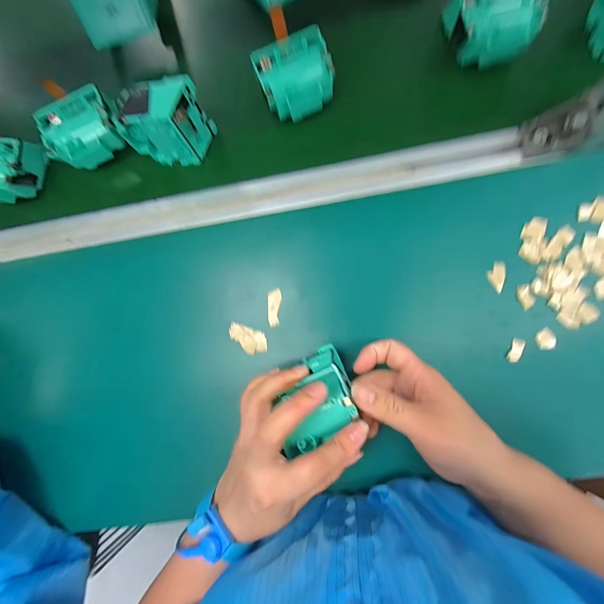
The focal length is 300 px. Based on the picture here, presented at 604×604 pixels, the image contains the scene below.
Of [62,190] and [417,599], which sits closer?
[417,599]

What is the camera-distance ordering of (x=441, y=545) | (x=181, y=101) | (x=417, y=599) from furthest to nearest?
(x=181, y=101) → (x=441, y=545) → (x=417, y=599)

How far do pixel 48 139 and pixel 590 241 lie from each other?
55.4cm

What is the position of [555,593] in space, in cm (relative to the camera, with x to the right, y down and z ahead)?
(13.9, 16.0, 16.6)

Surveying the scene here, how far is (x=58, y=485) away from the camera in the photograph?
33.7cm

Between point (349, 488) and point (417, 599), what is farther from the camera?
point (349, 488)

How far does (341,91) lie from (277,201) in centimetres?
14.5

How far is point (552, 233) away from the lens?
29.5 centimetres

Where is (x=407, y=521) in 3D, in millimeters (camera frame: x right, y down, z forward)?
(76, 157, 217)

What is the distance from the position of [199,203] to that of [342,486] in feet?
1.086

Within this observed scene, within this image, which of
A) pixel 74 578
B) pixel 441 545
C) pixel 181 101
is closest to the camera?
pixel 441 545

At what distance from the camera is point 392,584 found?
171mm

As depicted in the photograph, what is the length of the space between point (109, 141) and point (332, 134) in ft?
0.807

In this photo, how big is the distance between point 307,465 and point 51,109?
17.12 inches

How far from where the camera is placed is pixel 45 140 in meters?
0.318

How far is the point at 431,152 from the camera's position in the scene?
32.4 centimetres

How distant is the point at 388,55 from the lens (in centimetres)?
33.3

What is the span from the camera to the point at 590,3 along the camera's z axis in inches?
12.40

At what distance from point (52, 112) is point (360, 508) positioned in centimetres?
49.2

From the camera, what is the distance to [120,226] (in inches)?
13.51

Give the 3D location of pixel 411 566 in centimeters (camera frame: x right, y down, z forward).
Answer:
(6.5, 15.8, 18.1)

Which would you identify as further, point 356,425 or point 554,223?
point 554,223

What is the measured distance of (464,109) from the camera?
33.4 cm
